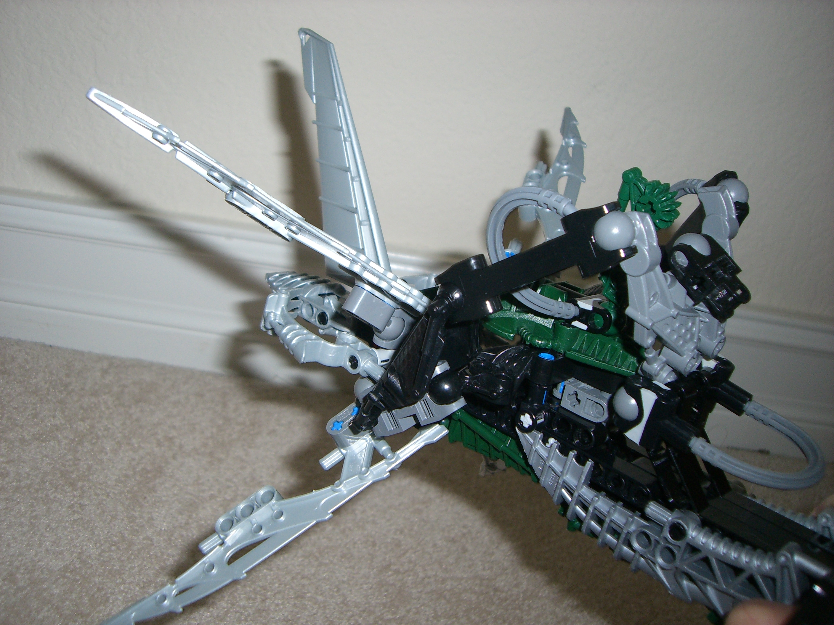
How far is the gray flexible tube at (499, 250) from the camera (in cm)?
26.9
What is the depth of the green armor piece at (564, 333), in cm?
29.6
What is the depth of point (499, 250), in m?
0.26
